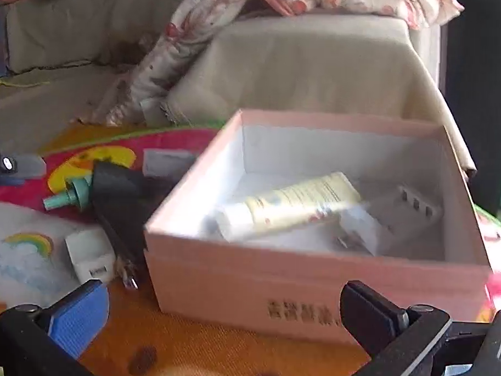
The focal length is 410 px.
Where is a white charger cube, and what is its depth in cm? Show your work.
Location: (90, 258)
Endpoints: (70, 263), (113, 250)
Apparent size = sqrt((113 - 70)^2 + (263 - 250)^2) = 45 px
Physical size ≈ 3.4 cm
Depth = focal length * physical size / apparent size = 410 * 3.4 / 45 = 31.0 cm
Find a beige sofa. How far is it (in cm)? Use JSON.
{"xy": [303, 64], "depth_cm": 46.1}
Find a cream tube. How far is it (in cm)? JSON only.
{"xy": [299, 201], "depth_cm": 33.3}
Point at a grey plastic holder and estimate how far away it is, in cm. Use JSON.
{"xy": [393, 216], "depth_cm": 31.6}
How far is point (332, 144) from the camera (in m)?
0.37
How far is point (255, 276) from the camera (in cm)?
21.4
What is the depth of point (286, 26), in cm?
46.2
